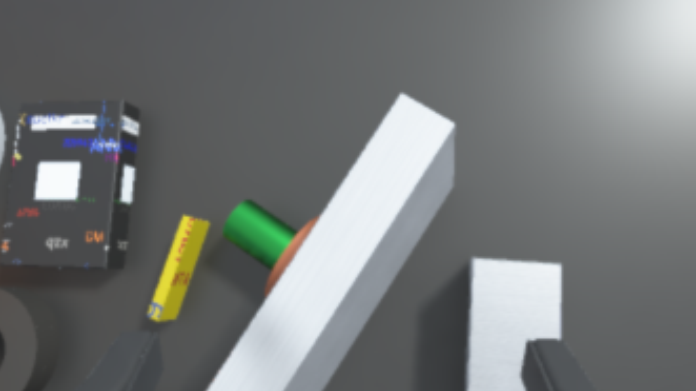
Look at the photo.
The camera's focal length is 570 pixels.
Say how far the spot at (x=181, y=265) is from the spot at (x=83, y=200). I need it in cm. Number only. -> 7
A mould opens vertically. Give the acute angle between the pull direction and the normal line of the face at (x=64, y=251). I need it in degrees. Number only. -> 0
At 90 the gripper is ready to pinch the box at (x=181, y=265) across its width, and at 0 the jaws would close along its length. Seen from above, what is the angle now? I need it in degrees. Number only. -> 73
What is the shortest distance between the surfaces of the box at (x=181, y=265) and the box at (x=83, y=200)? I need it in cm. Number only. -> 3
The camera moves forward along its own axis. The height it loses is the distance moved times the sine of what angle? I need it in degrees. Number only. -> 77
